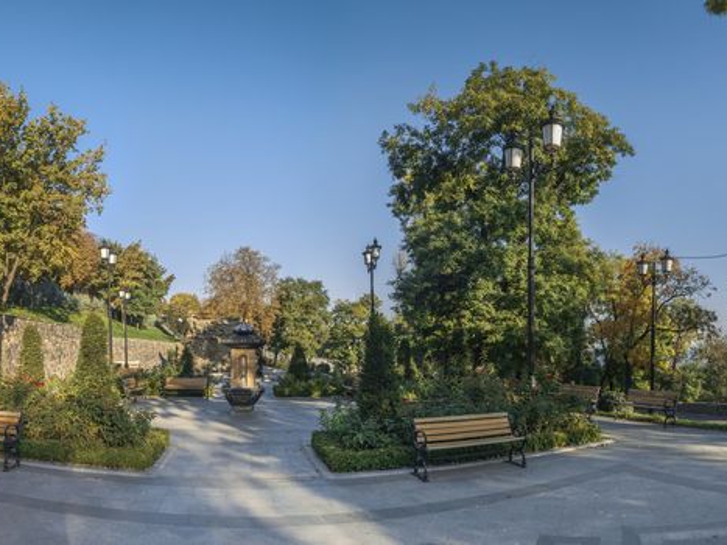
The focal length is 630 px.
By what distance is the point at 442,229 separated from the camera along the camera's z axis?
79.5ft

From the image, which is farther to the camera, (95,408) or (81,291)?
(81,291)

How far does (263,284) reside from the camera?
5991 cm

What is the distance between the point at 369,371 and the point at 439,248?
1242 centimetres

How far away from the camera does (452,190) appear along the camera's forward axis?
26.0m

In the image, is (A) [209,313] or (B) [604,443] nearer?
(B) [604,443]

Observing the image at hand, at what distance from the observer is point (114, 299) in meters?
53.5

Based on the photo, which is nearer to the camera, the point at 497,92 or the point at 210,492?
the point at 210,492

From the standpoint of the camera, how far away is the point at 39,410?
10.6 meters

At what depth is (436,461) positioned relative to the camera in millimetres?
10161

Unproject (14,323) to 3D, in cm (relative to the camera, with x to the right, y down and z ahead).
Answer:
(-1569, 228, 2714)

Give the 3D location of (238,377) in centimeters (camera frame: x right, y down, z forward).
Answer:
(-428, 360, 2127)

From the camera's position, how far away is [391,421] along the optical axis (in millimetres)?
11164

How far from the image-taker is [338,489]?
28.8 feet

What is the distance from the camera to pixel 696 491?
8.83 m

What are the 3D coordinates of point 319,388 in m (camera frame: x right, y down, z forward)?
(-2.01, 5.26, 28.46)

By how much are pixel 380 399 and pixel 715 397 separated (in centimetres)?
3676

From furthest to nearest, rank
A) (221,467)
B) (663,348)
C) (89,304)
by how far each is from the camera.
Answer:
(89,304)
(663,348)
(221,467)

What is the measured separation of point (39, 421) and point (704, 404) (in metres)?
29.0

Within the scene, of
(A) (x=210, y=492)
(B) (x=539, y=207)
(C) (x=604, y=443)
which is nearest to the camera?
(A) (x=210, y=492)

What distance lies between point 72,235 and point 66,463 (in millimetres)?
25409

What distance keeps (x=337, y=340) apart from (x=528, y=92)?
32.2 metres

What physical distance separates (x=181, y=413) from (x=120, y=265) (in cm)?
4103
